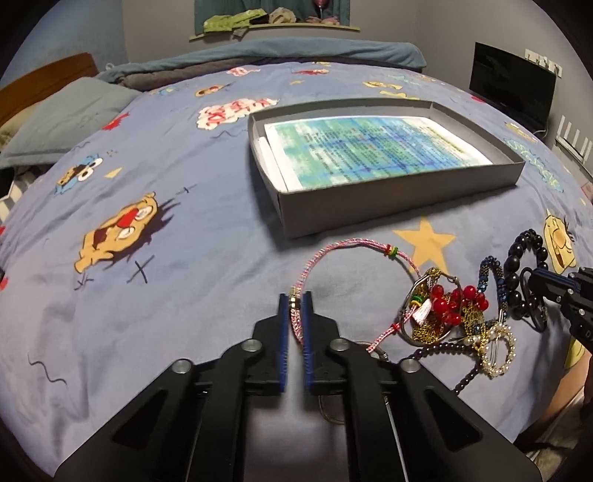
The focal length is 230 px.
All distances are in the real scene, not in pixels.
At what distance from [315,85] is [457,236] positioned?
0.499 meters

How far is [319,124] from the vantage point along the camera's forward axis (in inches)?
10.27

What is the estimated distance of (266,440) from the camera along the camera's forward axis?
81 mm

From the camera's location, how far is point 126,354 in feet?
0.300

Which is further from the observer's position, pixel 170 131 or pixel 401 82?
pixel 401 82

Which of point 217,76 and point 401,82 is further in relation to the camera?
point 217,76

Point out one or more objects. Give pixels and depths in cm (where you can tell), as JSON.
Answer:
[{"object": "dark screen", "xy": [512, 93]}, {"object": "pink cord bracelet", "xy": [348, 245]}, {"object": "grey box", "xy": [400, 200], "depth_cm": 14.3}, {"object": "grey pillow", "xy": [63, 122]}]

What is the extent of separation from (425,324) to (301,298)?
0.253 ft

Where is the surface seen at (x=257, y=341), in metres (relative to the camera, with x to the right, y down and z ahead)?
(-0.015, 0.037, 0.081)

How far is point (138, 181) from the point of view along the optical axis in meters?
0.215

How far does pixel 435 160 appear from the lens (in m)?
0.207

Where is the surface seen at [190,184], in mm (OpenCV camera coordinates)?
(-102, -58, 198)

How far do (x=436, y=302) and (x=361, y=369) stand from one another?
7.6 cm

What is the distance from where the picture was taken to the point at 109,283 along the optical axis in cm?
11.7

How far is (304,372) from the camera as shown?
10.3cm

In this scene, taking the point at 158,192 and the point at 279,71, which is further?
the point at 279,71

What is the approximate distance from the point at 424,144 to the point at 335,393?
0.280 metres

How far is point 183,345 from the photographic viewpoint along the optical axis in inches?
3.91
